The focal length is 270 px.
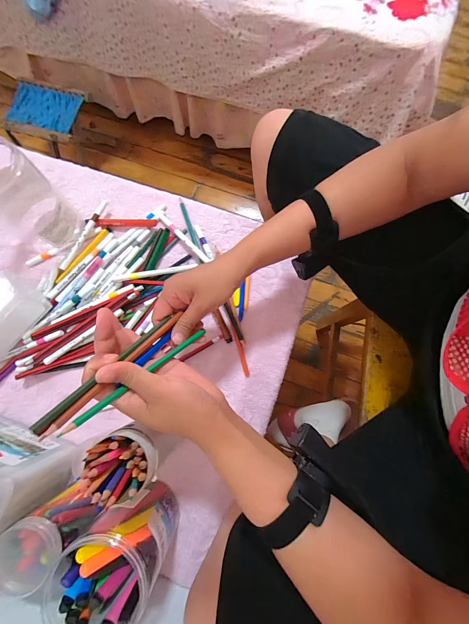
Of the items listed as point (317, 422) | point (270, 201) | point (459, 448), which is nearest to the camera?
point (459, 448)

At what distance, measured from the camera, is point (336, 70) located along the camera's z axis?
640 mm

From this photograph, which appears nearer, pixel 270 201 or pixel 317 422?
pixel 270 201

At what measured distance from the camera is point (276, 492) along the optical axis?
0.802ft

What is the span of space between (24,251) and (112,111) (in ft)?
2.936

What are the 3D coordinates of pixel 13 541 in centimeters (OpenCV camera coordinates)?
(-24.4, 25.4, 30.9)

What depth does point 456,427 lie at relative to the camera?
304 millimetres

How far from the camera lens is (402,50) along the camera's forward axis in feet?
1.894

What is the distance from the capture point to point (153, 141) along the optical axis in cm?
107.0

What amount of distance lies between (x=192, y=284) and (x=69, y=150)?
43.63 inches

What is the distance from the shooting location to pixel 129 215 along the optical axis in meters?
0.491

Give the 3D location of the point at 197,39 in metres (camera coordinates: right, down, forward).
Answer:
(-0.092, -0.692, 0.679)

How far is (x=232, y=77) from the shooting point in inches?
28.46

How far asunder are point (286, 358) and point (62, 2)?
42.19 inches

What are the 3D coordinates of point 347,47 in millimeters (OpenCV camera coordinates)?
(258, -603, 597)

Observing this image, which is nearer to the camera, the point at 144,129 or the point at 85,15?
the point at 85,15

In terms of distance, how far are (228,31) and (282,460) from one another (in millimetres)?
912

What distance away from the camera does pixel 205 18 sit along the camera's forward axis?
0.639 meters

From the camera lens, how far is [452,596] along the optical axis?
205 mm

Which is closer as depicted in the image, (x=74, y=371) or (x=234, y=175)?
(x=74, y=371)

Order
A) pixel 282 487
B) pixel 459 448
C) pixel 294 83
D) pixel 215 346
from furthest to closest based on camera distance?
pixel 294 83 → pixel 215 346 → pixel 459 448 → pixel 282 487

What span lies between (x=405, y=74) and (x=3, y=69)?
1.368 meters

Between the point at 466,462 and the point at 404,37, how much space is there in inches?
32.67
